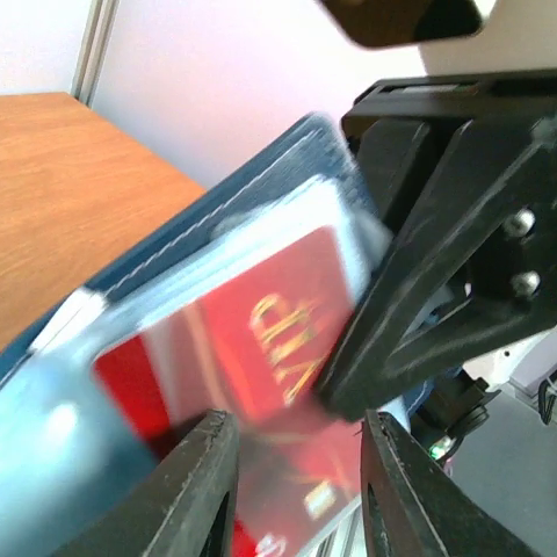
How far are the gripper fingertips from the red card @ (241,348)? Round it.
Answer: 2 centimeters
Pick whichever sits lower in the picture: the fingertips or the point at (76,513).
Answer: the point at (76,513)
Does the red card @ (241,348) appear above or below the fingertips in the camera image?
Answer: above
